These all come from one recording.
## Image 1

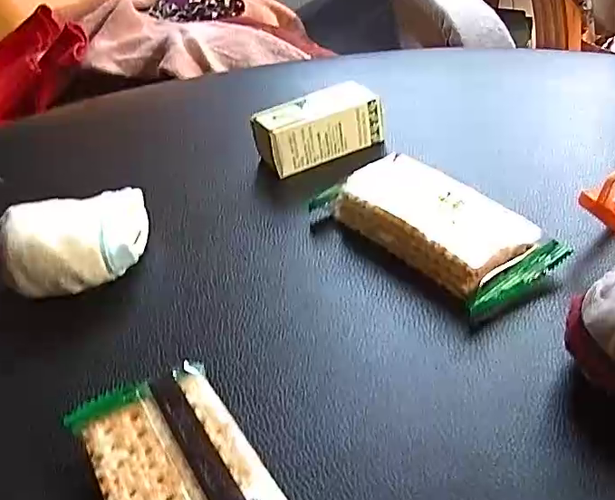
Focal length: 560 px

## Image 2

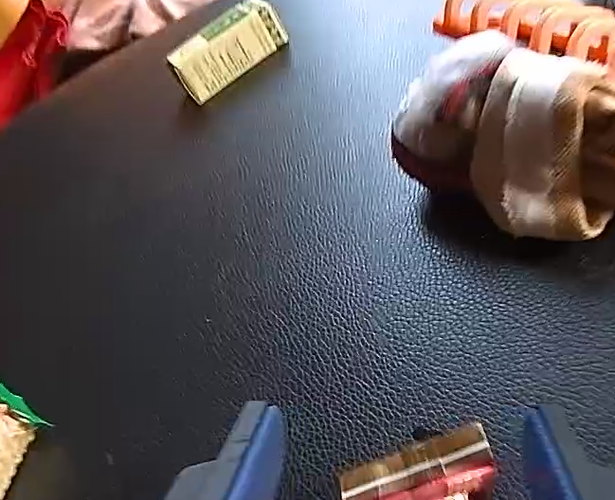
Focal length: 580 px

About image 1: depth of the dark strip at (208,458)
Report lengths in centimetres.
16 centimetres
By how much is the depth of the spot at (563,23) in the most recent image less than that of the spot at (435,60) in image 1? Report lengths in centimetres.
25 centimetres
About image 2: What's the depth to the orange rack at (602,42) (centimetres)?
18 centimetres
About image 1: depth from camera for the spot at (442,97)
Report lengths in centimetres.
38 centimetres
